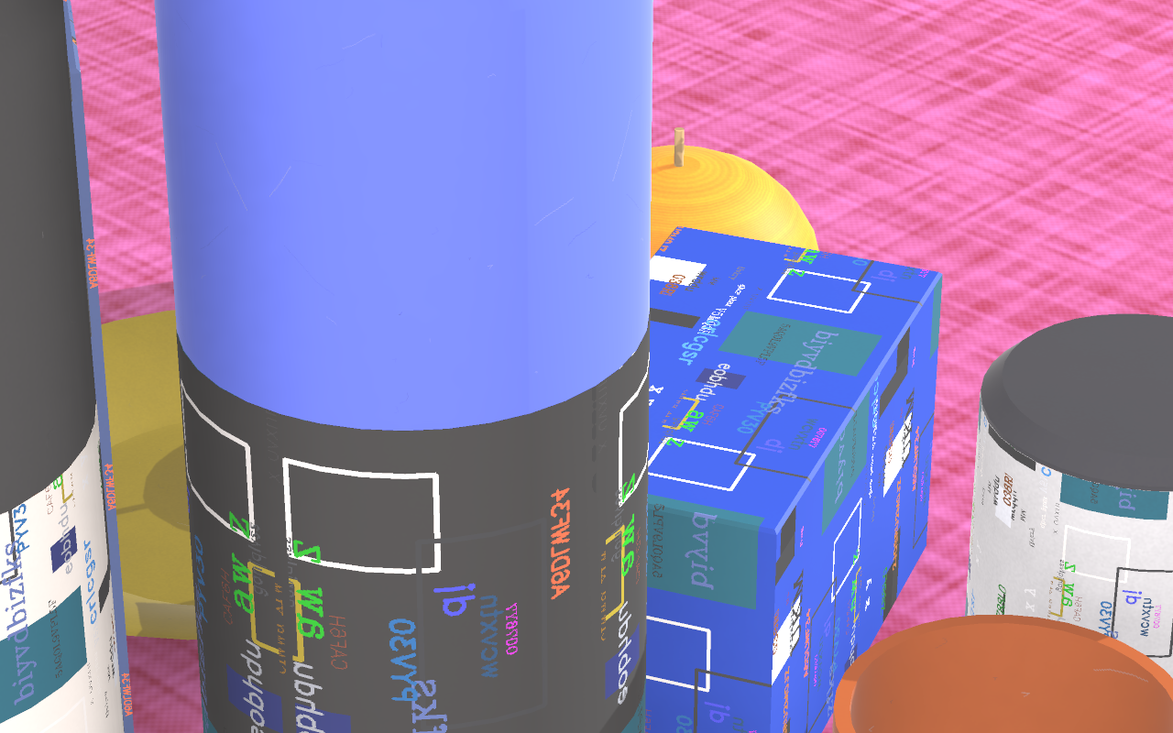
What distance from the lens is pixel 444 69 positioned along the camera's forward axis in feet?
1.810

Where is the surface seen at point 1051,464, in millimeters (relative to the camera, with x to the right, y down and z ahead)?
(90, 19, 647)

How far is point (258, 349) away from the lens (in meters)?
0.586

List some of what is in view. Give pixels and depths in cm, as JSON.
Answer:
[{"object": "box", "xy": [779, 474], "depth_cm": 71.9}]

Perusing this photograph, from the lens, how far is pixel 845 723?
0.615 metres

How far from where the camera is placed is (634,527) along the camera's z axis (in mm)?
628

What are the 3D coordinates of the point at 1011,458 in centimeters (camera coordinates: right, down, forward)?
(8.3, 1.8, 65.5)

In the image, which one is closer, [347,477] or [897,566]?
[347,477]

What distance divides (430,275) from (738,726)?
191mm

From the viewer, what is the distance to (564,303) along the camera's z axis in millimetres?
584

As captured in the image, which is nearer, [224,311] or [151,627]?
[224,311]

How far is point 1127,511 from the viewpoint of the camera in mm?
643

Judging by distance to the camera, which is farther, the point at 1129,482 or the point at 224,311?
the point at 1129,482

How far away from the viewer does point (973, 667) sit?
2.129ft

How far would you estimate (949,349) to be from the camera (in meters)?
0.928

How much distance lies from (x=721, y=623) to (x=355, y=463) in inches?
5.86

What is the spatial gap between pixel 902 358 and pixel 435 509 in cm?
21.1

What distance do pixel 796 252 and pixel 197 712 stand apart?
0.592ft
